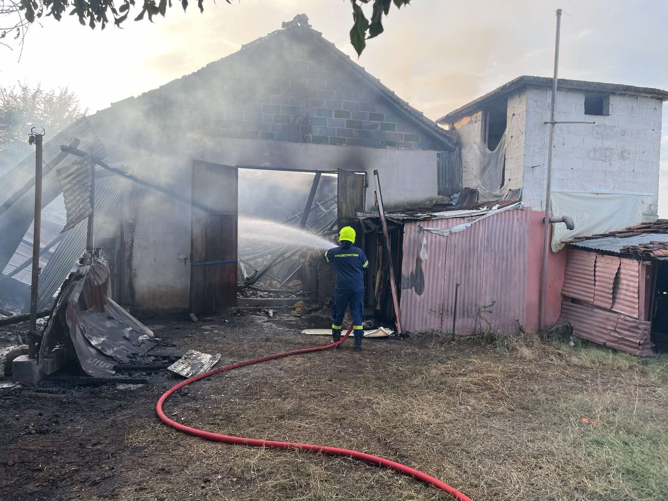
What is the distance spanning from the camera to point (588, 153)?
875 centimetres

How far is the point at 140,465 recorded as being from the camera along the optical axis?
3.43 meters

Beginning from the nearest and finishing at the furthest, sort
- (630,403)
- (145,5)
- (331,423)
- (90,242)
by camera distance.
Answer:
(145,5), (331,423), (630,403), (90,242)

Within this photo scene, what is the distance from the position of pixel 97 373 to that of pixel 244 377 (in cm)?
173

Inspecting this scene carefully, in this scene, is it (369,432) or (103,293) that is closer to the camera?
(369,432)

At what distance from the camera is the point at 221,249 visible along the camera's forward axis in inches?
373

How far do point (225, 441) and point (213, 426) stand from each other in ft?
1.34

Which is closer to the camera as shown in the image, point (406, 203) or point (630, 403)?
point (630, 403)

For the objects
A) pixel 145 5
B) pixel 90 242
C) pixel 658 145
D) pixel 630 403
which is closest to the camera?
pixel 145 5

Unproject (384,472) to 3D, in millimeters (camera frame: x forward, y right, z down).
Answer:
(3383, 382, 1674)

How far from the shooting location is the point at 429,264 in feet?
26.4

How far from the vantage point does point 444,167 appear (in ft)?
34.7

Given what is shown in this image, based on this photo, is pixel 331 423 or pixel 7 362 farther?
pixel 7 362

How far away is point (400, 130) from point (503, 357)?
5.70 meters

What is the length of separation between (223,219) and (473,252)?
16.7 ft

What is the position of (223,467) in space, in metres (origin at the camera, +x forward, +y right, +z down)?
(3.41, -0.84, 1.65)

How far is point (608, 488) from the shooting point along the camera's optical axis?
3221 mm

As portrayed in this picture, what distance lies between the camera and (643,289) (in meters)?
6.96

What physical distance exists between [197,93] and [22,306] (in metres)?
5.89

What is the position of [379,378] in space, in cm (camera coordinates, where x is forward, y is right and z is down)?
(576, 58, 164)

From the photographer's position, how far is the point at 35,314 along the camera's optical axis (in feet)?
17.3

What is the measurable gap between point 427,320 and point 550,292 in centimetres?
248

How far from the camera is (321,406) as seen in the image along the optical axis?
469 centimetres
